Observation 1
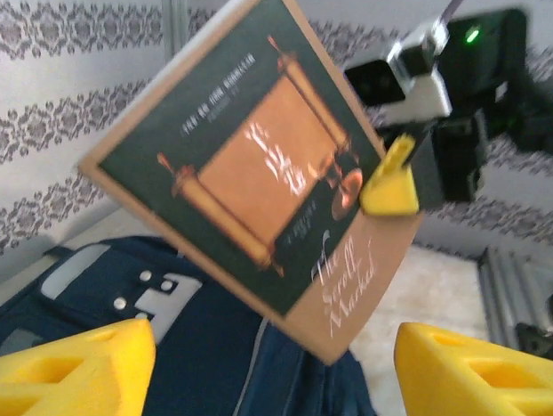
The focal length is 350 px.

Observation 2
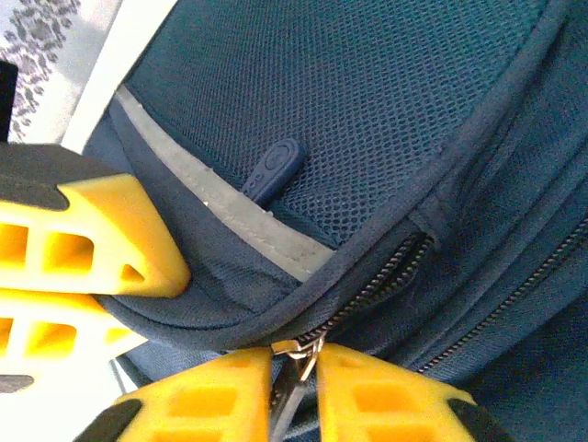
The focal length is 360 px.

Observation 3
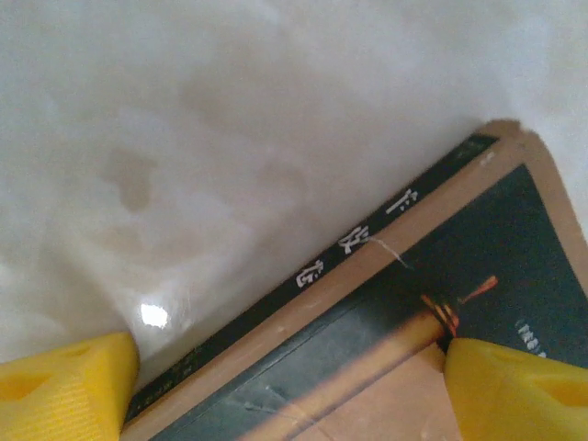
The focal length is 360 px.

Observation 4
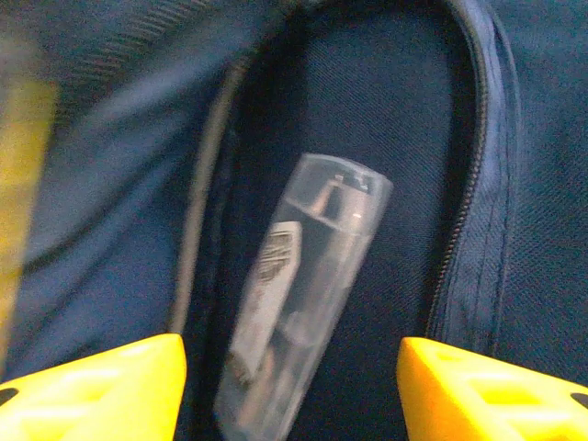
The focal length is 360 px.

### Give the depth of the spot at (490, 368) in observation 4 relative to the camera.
approx. 0.073 m

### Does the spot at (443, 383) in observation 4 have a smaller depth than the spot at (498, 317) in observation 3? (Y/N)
Y

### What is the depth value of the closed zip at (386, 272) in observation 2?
approx. 0.076 m

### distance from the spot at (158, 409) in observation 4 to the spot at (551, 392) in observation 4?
approx. 0.077 m

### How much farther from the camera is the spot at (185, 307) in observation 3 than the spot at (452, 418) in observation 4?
0.029 m

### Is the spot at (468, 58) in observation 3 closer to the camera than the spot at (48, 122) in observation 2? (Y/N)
Y

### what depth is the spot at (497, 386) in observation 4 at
approx. 0.071 m

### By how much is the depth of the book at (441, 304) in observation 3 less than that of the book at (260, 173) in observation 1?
0.109 m

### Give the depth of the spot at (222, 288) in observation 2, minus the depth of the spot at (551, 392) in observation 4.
0.028 m

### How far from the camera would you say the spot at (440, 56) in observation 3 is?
approx. 0.082 m

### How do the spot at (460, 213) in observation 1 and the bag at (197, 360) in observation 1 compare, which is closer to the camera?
the bag at (197, 360) in observation 1

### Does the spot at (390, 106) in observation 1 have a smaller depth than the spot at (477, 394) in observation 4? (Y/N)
N

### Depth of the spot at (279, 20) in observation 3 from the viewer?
approx. 0.074 m

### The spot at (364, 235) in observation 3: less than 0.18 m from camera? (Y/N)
Y

